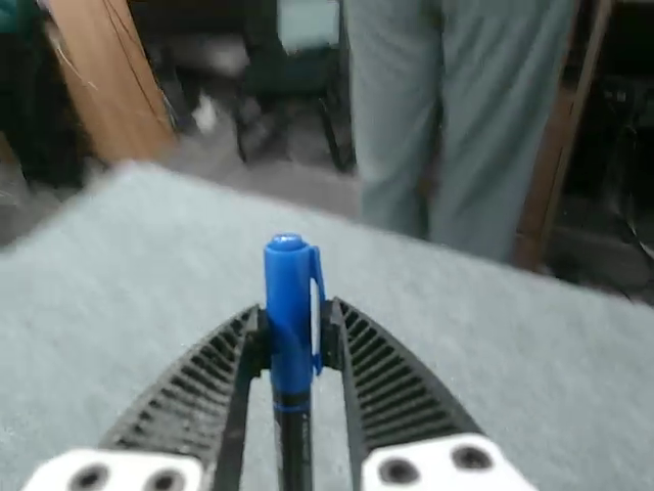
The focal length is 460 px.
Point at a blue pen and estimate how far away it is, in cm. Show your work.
Pixel: (291, 261)
Endpoints: (270, 363), (321, 361)
Span in the image = √((321 - 270)² + (363 - 361)²) = 51 px
True span ≈ 1.5 cm
Depth = focal length × true span / span in the image = 460 × 1.5 / 51 = 13.5 cm
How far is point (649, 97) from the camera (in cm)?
109.2
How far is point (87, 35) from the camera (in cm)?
152.4
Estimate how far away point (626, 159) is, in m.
1.207
